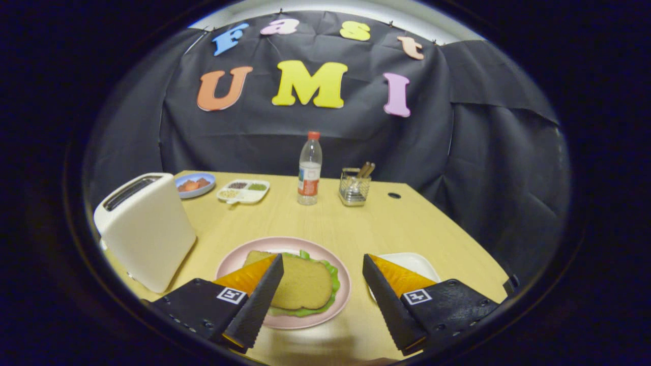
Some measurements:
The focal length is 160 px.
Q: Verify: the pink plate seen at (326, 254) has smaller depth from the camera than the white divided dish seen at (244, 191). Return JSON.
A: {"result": true}
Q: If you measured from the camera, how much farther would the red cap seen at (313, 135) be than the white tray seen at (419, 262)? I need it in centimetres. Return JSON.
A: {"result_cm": 15.4}
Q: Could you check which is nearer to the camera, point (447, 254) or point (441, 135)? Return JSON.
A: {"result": "point (447, 254)"}
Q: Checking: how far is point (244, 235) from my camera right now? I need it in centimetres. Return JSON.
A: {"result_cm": 31.5}
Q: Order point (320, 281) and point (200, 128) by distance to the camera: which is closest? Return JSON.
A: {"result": "point (320, 281)"}
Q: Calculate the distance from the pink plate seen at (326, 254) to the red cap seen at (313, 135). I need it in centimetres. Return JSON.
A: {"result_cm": 33.3}
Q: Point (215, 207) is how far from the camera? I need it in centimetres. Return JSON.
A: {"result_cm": 39.7}
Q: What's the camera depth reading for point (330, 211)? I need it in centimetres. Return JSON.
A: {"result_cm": 47.2}
